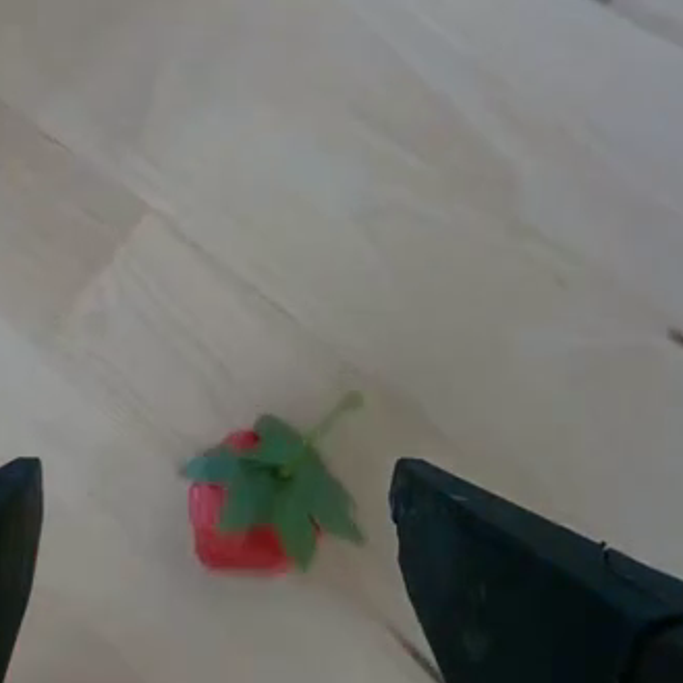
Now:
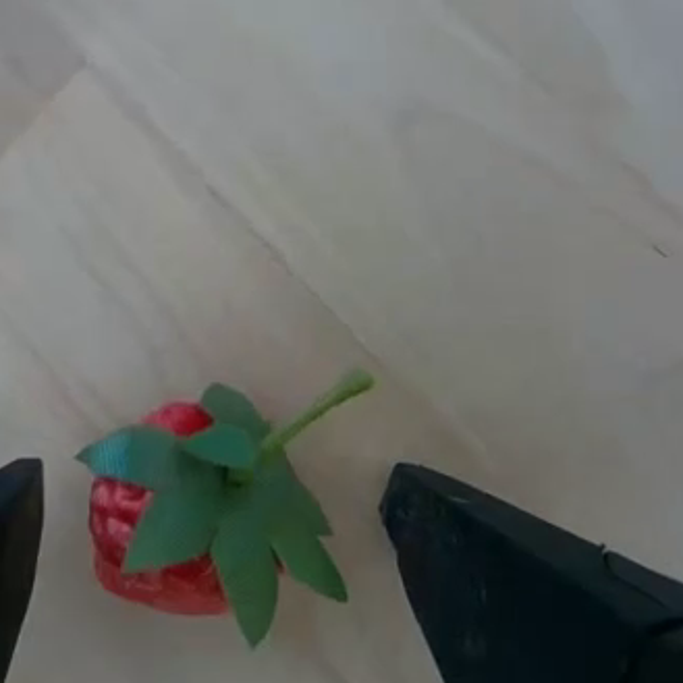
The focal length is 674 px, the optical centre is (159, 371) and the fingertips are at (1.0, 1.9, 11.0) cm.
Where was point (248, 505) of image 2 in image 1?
[291, 488]
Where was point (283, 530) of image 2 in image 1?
[316, 501]
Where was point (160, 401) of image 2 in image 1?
[225, 427]
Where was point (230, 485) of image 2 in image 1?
[279, 478]
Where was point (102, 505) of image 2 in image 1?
[196, 501]
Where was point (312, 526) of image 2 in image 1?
[336, 493]
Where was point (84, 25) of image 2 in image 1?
[142, 184]
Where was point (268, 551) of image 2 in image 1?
[307, 516]
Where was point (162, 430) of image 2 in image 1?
[231, 449]
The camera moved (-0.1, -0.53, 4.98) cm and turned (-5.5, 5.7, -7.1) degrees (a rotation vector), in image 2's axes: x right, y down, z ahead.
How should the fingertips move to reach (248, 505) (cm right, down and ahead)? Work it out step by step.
Match in image 1: (291, 488)
Lens distortion: small
With the camera's turn undone = (291, 488) rotated by (5.5, -5.7, 7.1) degrees = (210, 432)
Parallax in y = 432 - 505 = -73 px
Pixels from centre = 432 - 371 = 61 px
Depth = (focal length · move down - pixels from centre · move ahead) / parallax = (674 · (-0.53) - 61 · 4.98) / (-73) = (-357.22 - 303.78) / (-73) = -661 / (-73) = 9.1 cm
Right of the camera = (x - centre x) · depth / focal length = (248 - 159) · 9.1 / 674 = 1.2 cm
Down from the camera = (y - centre y) · depth / focal length = (505 - 371) · 9.1 / 674 = 1.8 cm
Offset = (right, down, depth) - fingertips = (1.2, 1.8, 9.1) - (1.0, 1.9, 11.0) = (0.2, -0.1, -1.9) cm
Between the fingers? yes
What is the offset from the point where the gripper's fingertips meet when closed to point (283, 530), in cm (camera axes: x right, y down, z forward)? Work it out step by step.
Match in image 1: (316, 501)
Lens distortion: small
With the camera's turn undone = (316, 501) rotated by (5.5, -5.7, 7.1) degrees = (232, 447)
Parallax in y = 447 - 530 = -83 px
Pixels from centre = 447 - 371 = 76 px
Depth = (focal length · move down - pixels from centre · move ahead) / parallax = (674 · (-0.53) - 76 · 4.98) / (-83) = (-357.22 - 378.48) / (-83) = -735.7 / (-83) = 8.9 cm
Right of the camera = (x - centre x) · depth / focal length = (283 - 159) · 8.9 / 674 = 1.6 cm
Down from the camera = (y - centre y) · depth / focal length = (530 - 371) · 8.9 / 674 = 2.1 cm
Offset = (right, down, depth) - fingertips = (1.6, 2.1, 8.9) - (1.0, 1.9, 11.0) = (0.6, 0.2, -2.1) cm
Between the fingers? yes
